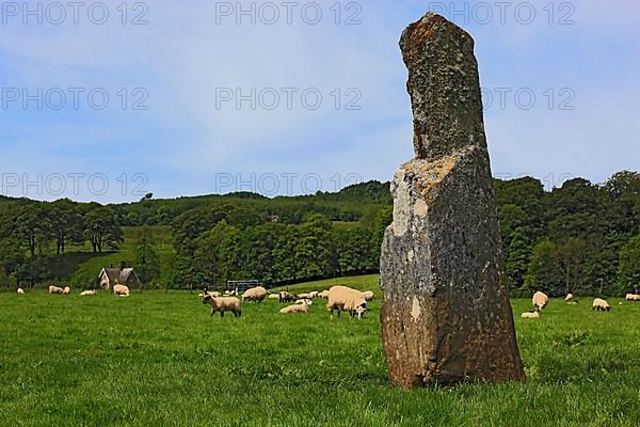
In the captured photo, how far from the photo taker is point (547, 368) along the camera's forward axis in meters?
9.83

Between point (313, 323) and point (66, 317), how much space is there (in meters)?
8.15

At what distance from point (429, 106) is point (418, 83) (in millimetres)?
349

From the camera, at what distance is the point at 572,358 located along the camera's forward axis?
36.2ft

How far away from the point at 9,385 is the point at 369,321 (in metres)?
14.4

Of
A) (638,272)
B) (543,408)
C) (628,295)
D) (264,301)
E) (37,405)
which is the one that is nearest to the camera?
(543,408)

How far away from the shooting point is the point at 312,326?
20.3m

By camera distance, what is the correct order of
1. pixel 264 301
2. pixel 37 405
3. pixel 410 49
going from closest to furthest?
pixel 37 405 < pixel 410 49 < pixel 264 301

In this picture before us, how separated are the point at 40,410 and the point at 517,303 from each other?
34.5 meters

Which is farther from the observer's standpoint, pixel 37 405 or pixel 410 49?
pixel 410 49

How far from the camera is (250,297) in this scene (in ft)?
134

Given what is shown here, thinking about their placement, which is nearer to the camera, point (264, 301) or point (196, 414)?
point (196, 414)

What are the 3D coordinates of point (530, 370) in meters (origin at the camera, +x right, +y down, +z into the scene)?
(2.79, 2.09, 9.60)

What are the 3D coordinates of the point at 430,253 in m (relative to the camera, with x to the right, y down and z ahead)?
(1.32, 0.48, 8.67)

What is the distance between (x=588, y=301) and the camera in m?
45.3

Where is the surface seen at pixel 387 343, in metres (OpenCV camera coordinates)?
(0.85, 1.64, 9.14)

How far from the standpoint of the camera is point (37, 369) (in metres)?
11.2

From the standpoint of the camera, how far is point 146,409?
7395 mm

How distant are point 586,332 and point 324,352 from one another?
18.8ft

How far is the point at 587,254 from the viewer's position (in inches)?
2623

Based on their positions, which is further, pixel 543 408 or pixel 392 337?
pixel 392 337

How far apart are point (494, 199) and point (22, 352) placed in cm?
991

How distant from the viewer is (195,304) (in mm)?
34875
